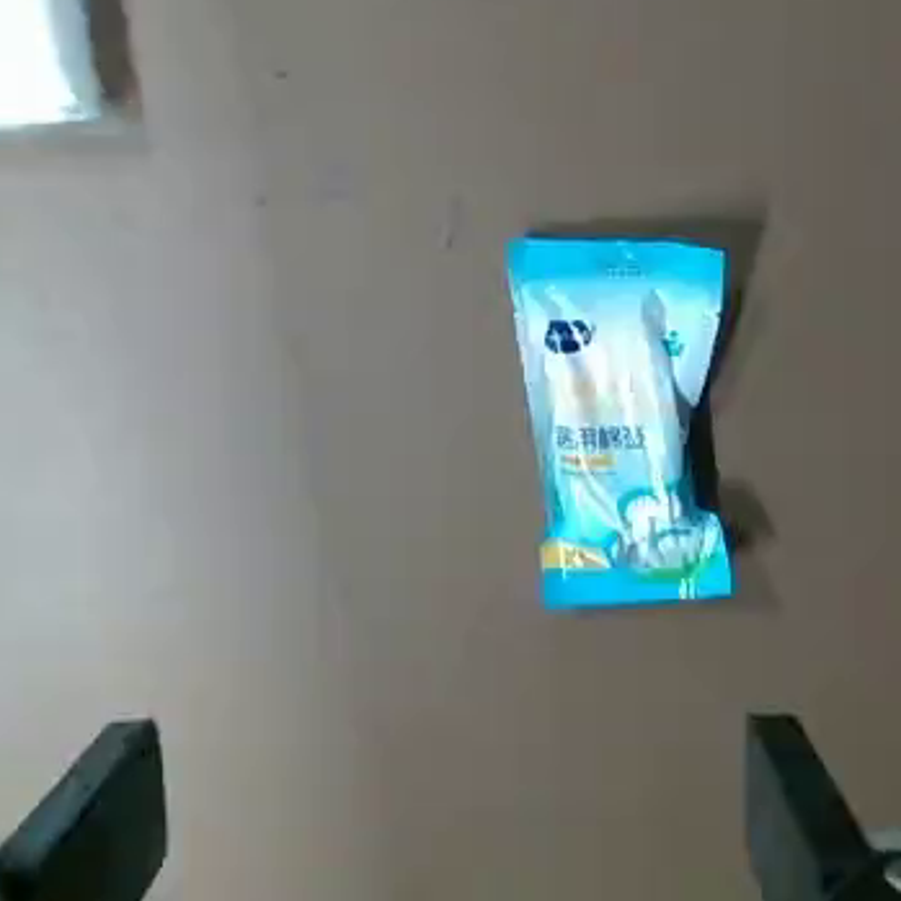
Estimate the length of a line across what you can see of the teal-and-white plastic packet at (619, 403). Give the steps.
Real size ≈ 16.8 cm
Edges: (616, 241), (624, 603)
Size in the image = √((624 - 616)² + (603 - 241)²) = 362 px
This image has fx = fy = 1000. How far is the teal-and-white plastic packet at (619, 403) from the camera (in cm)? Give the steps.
Distance = focal length · real size / size in the image = 1000 · 16.8 / 362 = 46.4 cm
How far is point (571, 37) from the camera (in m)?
0.420
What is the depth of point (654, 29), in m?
0.419
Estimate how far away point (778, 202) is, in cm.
43.5
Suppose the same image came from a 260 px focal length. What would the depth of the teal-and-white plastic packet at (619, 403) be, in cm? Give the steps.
Distance = focal length · real size / size in the image = 260 · 16.8 / 362 = 12.1 cm
